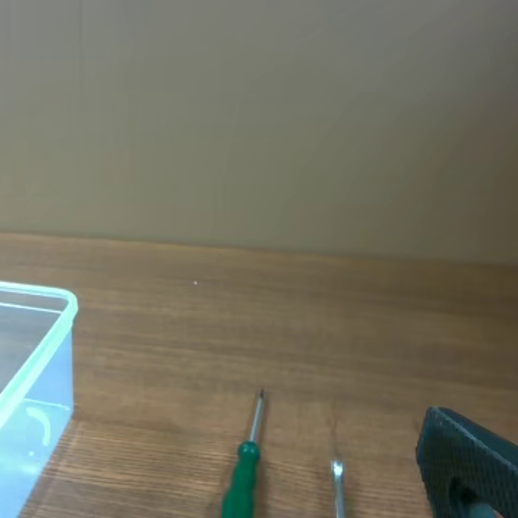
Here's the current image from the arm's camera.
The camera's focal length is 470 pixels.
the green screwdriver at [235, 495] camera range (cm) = 28.3
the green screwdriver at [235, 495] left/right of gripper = right
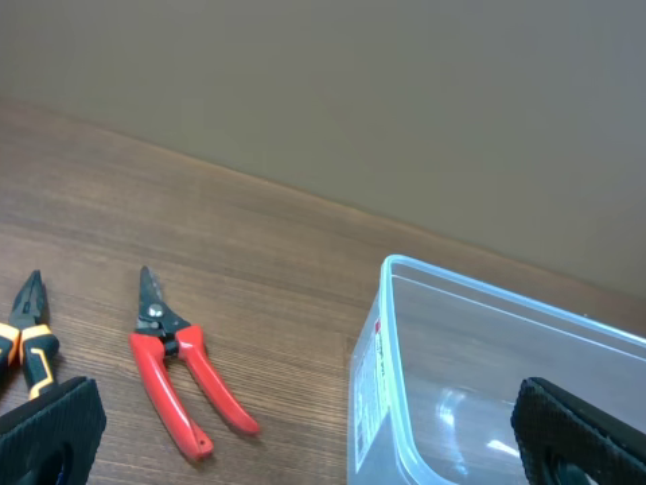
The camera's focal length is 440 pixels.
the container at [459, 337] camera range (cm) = 34.9
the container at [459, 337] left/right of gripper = right
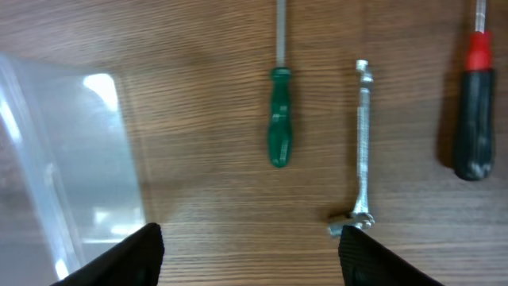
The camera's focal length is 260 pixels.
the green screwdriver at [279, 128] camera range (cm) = 18.5
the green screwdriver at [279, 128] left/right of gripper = right
